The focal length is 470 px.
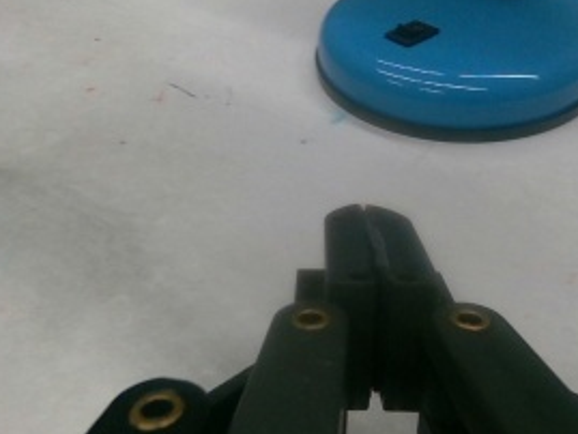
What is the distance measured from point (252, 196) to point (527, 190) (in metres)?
0.106

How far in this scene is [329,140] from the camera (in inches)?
8.16

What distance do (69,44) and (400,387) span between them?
12.23 inches

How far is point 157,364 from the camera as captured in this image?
0.141 m

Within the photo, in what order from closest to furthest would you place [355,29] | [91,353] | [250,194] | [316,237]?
[91,353]
[316,237]
[250,194]
[355,29]

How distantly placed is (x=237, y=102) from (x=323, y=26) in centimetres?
5.7

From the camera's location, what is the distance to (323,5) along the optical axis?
1.014ft

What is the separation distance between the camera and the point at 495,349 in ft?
0.203

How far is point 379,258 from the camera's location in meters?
0.084

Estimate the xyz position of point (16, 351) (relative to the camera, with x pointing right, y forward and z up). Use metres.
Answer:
(-0.085, 0.151, -0.042)

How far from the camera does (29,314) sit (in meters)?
0.161

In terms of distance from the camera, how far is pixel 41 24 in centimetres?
33.4

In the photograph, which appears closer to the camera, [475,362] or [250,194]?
[475,362]

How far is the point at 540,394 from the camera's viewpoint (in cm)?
5.3

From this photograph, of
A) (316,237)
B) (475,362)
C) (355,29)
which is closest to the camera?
(475,362)

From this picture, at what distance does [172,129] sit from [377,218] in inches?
5.97

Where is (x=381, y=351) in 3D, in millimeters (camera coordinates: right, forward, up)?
(16, 78, -23)

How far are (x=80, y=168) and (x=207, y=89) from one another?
3.01 inches

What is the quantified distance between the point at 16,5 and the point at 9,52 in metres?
0.082

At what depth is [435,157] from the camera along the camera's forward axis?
191 mm

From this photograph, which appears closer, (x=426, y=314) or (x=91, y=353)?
(x=426, y=314)

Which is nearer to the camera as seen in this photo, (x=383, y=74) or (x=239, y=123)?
(x=383, y=74)

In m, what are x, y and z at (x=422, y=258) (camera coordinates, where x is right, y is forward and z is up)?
(0.025, 0.084, -0.008)
